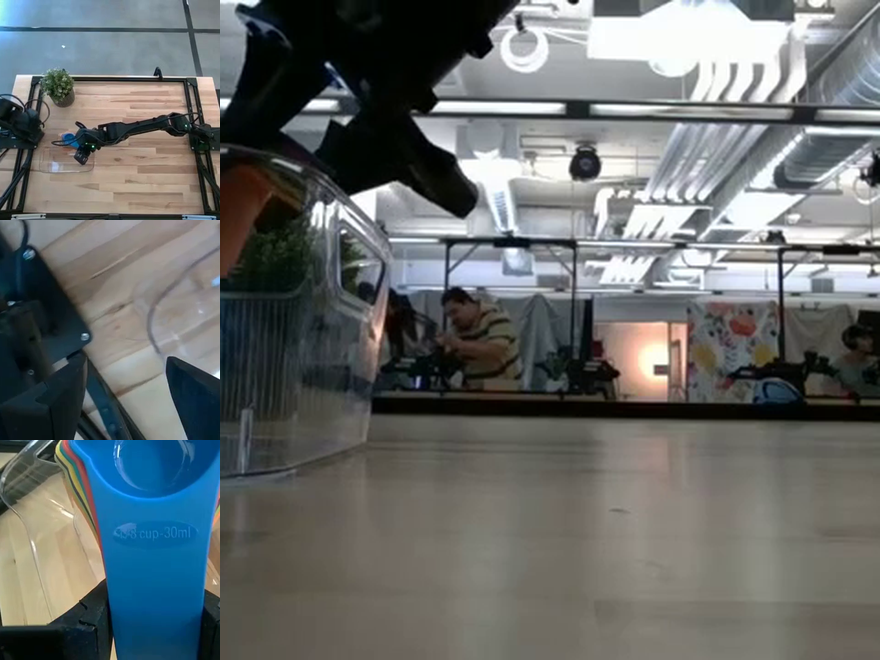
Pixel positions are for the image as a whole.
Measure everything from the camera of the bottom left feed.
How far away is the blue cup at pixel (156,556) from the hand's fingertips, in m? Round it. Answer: 0.04
